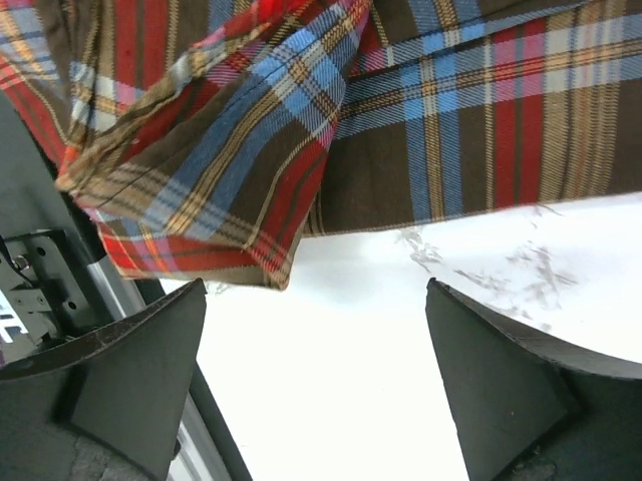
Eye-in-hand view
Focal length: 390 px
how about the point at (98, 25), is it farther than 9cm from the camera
Yep

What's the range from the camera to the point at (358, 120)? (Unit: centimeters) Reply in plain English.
Close to 16.5cm.

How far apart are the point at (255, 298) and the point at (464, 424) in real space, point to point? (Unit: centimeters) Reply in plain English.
I get 14.4cm.

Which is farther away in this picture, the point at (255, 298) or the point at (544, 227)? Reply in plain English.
The point at (255, 298) is deeper.

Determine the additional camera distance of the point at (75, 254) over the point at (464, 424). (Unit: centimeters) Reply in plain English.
Roughly 13.6cm.

